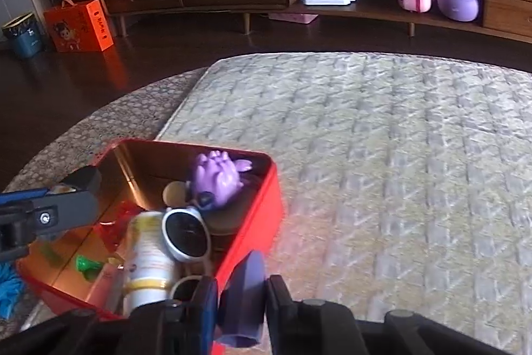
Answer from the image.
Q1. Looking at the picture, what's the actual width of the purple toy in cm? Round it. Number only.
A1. 4

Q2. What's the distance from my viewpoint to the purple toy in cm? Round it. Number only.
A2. 32

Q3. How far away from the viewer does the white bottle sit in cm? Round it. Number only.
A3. 30

